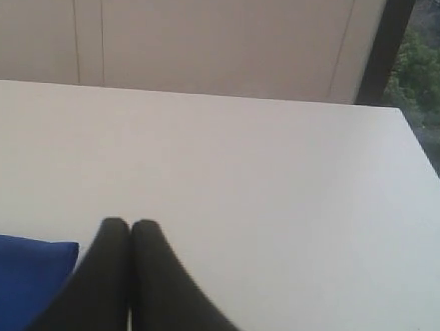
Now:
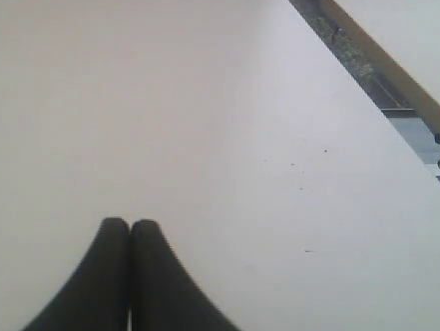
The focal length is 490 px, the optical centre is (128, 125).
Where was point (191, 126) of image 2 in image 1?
[305, 298]
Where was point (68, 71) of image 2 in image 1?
[184, 206]
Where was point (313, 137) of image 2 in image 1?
out of view
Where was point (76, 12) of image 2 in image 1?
[193, 128]
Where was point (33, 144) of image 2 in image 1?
hidden
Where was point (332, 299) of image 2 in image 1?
out of view
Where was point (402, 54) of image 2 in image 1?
out of view
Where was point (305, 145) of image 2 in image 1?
out of view
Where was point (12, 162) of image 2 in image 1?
hidden
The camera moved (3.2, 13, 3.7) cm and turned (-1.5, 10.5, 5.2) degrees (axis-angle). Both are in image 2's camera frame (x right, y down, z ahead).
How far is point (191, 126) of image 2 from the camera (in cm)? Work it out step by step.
In image 1: (305, 298)
Lens distortion: small
With the camera's turn undone = (305, 298) rotated by (1.5, -10.5, -5.2) degrees = (221, 264)
Disparity in y = 264 - 126 = 138 px
Pixels from centre = 264 - 125 = 139 px
Depth = (focal length × move down - pixels from centre × move ahead) / disparity = (490 × 13 - 139 × 3.7) / 138 = (6370 - 514.3) / 138 = 5855.7 / 138 = 42.4 cm
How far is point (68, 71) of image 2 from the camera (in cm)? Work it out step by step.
In image 1: (184, 206)
Lens distortion: small
With the camera's turn undone = (184, 206) rotated by (1.5, -10.5, -5.2) degrees = (100, 191)
Disparity in y = 191 - 71 = 120 px
Pixels from centre = 191 - 125 = 66 px
Depth = (focal length × move down - pixels from centre × move ahead) / disparity = (490 × 13 - 66 × 3.7) / 120 = (6370 - 244.2) / 120 = 6125.8 / 120 = 51.0 cm
